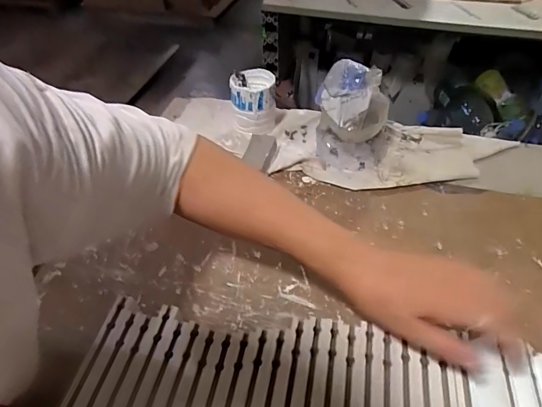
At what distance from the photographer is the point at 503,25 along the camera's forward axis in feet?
3.110

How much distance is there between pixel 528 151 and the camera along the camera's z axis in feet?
1.882

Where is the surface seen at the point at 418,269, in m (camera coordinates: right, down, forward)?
(0.123, 0.055, 0.327)

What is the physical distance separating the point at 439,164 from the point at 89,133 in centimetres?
46.7

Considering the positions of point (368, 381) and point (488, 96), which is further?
point (488, 96)

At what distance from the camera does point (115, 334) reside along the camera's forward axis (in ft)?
1.164

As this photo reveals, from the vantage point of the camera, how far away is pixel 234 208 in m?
0.355

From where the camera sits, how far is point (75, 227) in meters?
0.261

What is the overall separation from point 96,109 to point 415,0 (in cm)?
108.8

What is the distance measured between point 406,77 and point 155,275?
1.420m

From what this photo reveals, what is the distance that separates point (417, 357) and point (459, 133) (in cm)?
38.4

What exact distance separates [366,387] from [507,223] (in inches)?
11.06

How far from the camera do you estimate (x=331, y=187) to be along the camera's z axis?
53.9 centimetres

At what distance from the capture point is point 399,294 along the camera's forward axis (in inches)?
12.19

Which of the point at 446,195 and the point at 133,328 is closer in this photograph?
the point at 133,328

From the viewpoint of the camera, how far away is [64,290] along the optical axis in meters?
0.430

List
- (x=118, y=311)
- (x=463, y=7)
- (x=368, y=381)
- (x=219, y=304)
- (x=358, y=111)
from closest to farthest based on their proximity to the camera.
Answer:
(x=368, y=381) < (x=118, y=311) < (x=219, y=304) < (x=358, y=111) < (x=463, y=7)

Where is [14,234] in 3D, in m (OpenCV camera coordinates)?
(-0.144, 0.017, 0.219)

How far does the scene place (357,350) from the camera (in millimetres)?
340

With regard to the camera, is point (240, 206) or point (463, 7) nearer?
point (240, 206)

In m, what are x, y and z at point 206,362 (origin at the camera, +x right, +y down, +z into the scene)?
(-0.055, 0.135, 0.334)

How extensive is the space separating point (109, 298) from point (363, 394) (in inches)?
10.89

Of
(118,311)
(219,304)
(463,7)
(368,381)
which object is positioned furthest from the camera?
(463,7)
